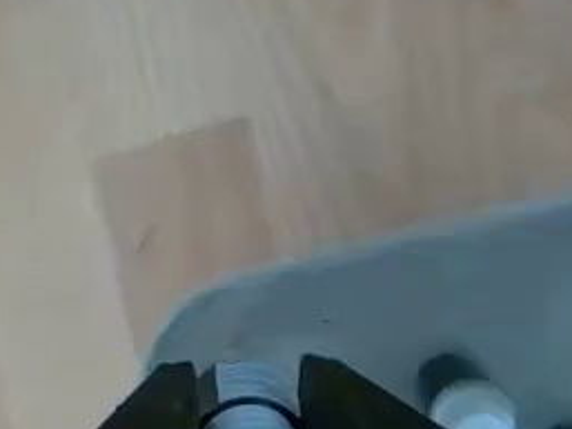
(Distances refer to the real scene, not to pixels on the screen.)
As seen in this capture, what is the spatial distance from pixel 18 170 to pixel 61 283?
3.7 centimetres

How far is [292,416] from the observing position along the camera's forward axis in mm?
98

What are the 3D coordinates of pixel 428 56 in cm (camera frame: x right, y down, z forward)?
(3.6, -4.1, 19.9)

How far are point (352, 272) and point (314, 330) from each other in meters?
0.019

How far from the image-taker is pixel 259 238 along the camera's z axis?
0.668 feet

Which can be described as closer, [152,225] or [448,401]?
[448,401]

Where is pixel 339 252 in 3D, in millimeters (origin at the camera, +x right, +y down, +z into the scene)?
(14, 11, 202)

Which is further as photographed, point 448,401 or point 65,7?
point 65,7

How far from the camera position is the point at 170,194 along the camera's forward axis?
0.206m

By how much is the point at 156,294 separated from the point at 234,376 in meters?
0.109

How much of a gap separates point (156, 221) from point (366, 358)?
70mm

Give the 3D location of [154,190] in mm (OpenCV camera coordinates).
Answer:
(-38, -7, 206)

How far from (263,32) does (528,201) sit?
83mm

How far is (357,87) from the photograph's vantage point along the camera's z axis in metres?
0.200

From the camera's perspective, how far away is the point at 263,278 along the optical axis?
8.02 inches

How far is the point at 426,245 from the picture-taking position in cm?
19.9

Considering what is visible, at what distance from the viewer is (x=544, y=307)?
197mm

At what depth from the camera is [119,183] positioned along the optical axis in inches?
8.14

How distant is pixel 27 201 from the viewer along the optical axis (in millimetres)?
209
